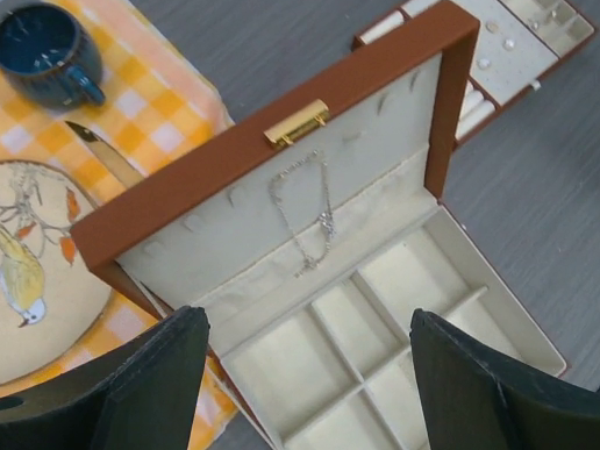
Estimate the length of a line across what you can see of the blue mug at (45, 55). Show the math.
Real span ≈ 9.0 cm
Opposite edges: (42, 2), (49, 106)
Apparent span = √((49 - 42)² + (106 - 2)²) = 104 px
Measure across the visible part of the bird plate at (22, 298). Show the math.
Real span ≈ 18.9 cm
Opposite edges: (27, 161), (27, 373)
Apparent span = 373 - 161 = 212 px
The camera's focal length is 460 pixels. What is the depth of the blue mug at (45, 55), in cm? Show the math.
Distance = focal length · real span / apparent span = 460 · 9.0 / 104 = 39.8 cm
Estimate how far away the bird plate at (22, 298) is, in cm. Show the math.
Distance = focal length · real span / apparent span = 460 · 18.9 / 212 = 41.0 cm
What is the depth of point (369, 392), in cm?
39.3
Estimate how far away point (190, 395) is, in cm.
12.8
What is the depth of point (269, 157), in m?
0.215
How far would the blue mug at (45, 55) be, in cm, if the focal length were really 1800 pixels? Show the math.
Distance = focal length · real span / apparent span = 1800 · 9.0 / 104 = 155.8 cm
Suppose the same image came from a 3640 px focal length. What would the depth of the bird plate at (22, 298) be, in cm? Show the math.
Distance = focal length · real span / apparent span = 3640 · 18.9 / 212 = 324.5 cm
